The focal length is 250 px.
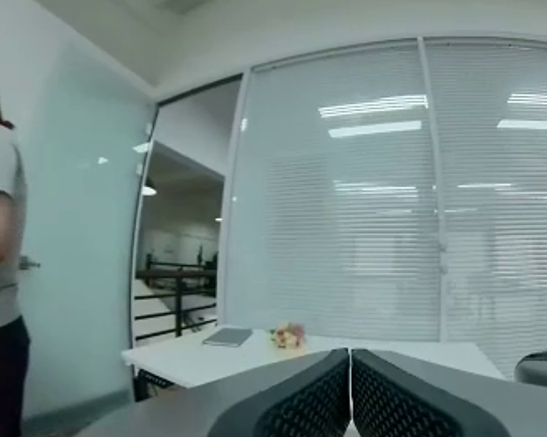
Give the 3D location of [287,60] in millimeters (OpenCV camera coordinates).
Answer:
(46, -1075, 1566)

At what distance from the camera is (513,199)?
764mm

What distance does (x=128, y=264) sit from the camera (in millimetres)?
1898

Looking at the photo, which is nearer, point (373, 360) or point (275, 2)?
point (373, 360)

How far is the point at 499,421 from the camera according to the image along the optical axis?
32 millimetres

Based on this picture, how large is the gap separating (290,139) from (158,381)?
1262mm

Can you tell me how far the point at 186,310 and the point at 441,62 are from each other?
3.008 metres

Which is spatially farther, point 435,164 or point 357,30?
point 357,30

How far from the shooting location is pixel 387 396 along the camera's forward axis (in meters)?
0.068

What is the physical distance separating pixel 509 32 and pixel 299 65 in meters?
1.362

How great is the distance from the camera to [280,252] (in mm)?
1278

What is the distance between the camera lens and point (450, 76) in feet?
3.307

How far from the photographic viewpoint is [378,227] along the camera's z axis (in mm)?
1063

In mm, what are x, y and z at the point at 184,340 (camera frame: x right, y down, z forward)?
(-393, 502, 1019)

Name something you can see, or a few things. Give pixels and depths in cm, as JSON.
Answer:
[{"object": "table", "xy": [241, 360], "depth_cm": 82.1}]

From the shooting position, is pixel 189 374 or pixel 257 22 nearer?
pixel 189 374

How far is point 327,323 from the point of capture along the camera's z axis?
108.8cm

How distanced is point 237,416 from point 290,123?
4.940 feet
